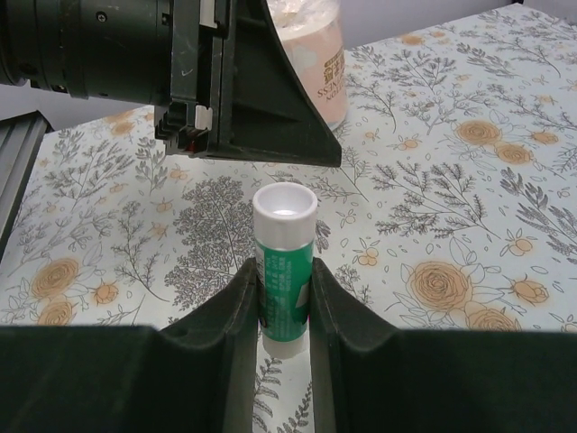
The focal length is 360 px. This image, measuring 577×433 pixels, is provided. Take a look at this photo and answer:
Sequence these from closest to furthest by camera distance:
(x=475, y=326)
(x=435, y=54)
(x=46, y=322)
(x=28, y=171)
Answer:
(x=475, y=326), (x=46, y=322), (x=28, y=171), (x=435, y=54)

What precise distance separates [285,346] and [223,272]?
0.481 feet

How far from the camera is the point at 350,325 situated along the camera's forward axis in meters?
0.082

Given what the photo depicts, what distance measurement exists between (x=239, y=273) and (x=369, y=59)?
1.425ft

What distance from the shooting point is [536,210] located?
10.63 inches

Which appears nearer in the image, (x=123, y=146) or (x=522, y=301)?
(x=522, y=301)

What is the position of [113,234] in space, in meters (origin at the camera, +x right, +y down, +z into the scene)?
(-0.159, 0.013, 0.318)

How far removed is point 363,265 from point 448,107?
22.3 centimetres

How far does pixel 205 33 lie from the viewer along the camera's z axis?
149 millimetres

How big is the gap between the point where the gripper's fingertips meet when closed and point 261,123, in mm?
74

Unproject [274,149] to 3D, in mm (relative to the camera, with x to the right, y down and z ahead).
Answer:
(-7, -36, 182)

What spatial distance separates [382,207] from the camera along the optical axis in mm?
294

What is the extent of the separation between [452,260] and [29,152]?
1.628 ft

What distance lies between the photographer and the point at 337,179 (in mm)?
324

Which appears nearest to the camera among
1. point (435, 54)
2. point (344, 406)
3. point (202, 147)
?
point (344, 406)

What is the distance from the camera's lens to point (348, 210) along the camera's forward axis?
0.975 feet

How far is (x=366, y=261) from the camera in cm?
26.2

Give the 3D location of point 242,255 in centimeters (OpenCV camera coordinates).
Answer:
(-3.6, 2.8, 28.1)

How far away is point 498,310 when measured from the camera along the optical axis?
0.223m

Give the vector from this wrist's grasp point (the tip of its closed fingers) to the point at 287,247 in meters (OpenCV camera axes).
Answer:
(0.001, -0.011, -0.044)

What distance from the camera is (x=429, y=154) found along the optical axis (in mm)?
329

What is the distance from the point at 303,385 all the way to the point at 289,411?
0.053ft

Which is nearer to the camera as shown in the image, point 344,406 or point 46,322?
point 344,406

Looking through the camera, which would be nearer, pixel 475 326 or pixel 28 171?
pixel 475 326

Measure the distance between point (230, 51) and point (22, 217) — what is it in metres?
0.323

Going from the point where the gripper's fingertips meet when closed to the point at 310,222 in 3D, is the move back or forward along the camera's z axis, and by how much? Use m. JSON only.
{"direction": "back", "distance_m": 0.045}

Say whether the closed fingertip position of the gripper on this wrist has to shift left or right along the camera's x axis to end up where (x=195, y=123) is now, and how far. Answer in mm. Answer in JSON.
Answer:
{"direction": "left", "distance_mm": 35}
